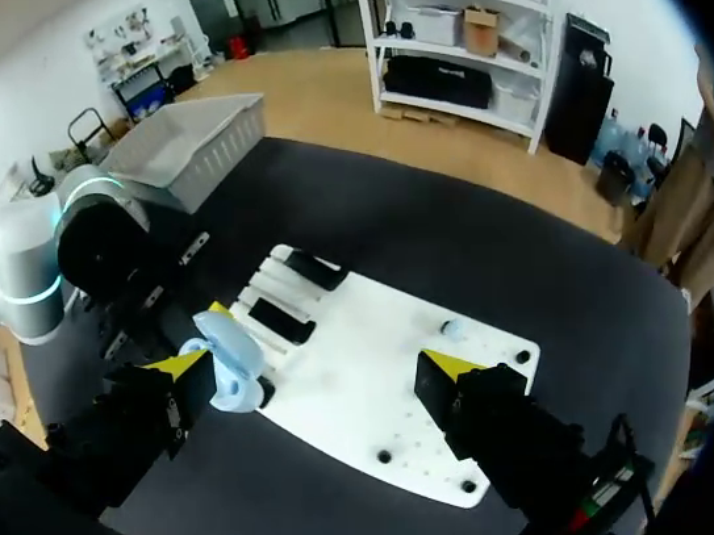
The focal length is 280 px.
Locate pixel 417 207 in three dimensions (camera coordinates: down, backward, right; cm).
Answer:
(-7.1, -32.2, 7.3)

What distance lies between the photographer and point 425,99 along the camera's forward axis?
162.3 centimetres

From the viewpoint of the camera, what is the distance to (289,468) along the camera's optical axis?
7.39 inches

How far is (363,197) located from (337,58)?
328.8 cm

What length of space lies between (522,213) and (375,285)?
21.6 cm

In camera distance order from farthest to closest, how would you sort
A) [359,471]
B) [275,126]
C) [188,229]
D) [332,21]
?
1. [332,21]
2. [275,126]
3. [188,229]
4. [359,471]

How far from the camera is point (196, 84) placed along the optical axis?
2959mm

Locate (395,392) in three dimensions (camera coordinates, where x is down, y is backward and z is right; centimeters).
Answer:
(10.4, -21.4, 3.4)

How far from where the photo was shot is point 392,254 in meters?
0.29

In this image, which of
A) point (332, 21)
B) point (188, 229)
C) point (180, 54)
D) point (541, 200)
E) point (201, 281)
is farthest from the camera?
point (180, 54)

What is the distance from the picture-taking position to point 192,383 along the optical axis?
0.253 feet

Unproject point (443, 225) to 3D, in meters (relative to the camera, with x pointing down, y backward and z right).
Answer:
(-0.047, -0.304, 0.099)

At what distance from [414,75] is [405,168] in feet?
5.47

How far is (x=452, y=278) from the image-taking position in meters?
0.27

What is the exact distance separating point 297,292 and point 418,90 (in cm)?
187.5

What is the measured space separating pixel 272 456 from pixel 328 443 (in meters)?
0.05

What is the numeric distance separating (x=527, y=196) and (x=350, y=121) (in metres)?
1.28

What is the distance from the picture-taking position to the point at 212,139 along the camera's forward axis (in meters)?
0.33

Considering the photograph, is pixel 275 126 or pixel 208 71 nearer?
pixel 275 126

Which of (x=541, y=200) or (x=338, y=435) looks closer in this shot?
(x=338, y=435)

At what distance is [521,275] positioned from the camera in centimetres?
26.3

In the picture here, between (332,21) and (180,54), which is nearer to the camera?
(332,21)

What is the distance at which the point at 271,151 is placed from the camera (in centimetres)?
41.1
